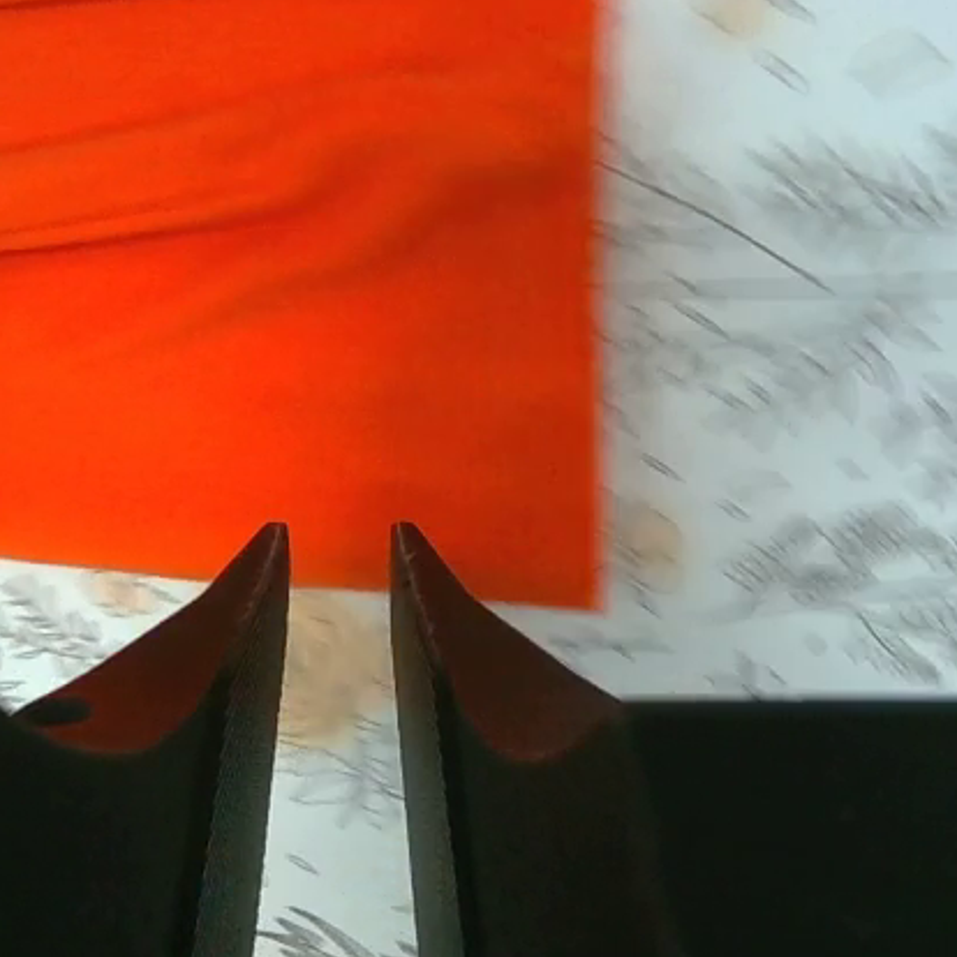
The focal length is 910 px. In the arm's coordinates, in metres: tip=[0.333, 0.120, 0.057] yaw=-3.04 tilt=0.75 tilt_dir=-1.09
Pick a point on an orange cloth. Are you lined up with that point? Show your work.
Orange cloth: at (75, 209)
Spot straight below the gripper: (391, 494)
Error right in the image ≈ -0.066 m
Error up in the image ≈ 0.056 m
Image right, in the arm's axes = (cos(yaw), sin(yaw)) = (cos(-3.04), sin(-3.04)) = (-0.995, -0.101)
Image up, in the arm's axes = (-sin(yaw), cos(yaw)) = (0.101, -0.995)
Move = error right * image right + error up * image up = -0.066 * (-0.995, -0.101) + 0.056 * (0.101, -0.995) = (0.071, -0.049) m
New position = tip + move = (0.333, 0.120) + (0.071, -0.049) = (0.404, 0.071) m
Distance to move = sqrt(0.071^2 + (-0.049)^2) = 0.086 m
Lined up (within 0.02 m)? 0.086 >= 0.02, so no
